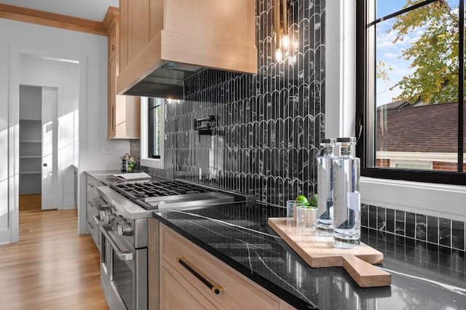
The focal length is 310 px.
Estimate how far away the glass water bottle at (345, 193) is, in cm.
87.0
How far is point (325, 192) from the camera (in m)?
0.980
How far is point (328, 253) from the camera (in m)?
0.809
